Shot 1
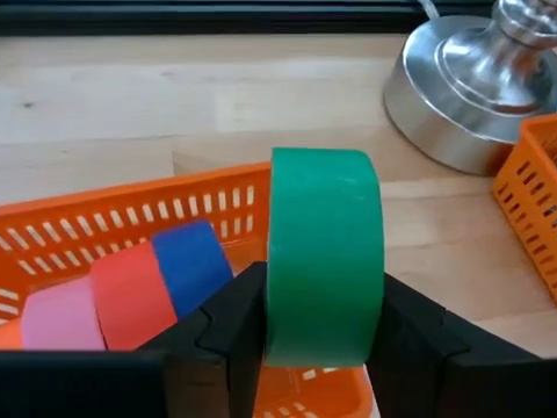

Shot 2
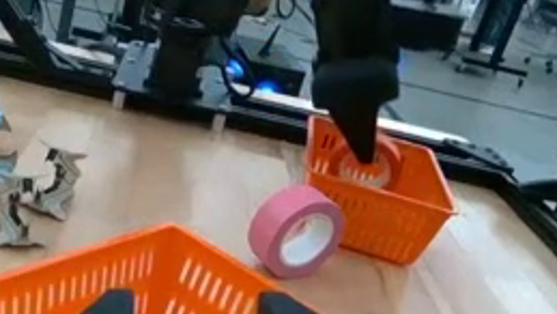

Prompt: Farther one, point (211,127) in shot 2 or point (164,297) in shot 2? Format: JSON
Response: {"answer": "point (211,127) in shot 2"}

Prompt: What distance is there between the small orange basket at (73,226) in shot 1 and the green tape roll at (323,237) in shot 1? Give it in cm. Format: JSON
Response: {"answer_cm": 13.2}

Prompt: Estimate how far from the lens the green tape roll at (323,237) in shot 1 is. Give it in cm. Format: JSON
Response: {"answer_cm": 8.3}

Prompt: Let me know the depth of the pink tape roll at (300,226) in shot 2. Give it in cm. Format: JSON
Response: {"answer_cm": 48.3}

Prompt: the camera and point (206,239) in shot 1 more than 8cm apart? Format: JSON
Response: {"answer": true}

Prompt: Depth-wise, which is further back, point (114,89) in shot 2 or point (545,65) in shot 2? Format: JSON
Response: {"answer": "point (545,65) in shot 2"}

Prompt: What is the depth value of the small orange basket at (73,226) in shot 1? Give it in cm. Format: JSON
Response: {"answer_cm": 16.7}

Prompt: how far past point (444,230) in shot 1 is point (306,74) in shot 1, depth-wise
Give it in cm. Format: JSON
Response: {"answer_cm": 5.0}

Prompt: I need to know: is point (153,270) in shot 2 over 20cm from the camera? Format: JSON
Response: {"answer": true}

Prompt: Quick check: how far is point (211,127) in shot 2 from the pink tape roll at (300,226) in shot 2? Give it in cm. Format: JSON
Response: {"answer_cm": 27.5}

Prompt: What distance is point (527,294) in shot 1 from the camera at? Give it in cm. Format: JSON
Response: {"answer_cm": 22.6}

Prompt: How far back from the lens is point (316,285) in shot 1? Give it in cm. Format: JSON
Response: {"answer_cm": 8.1}

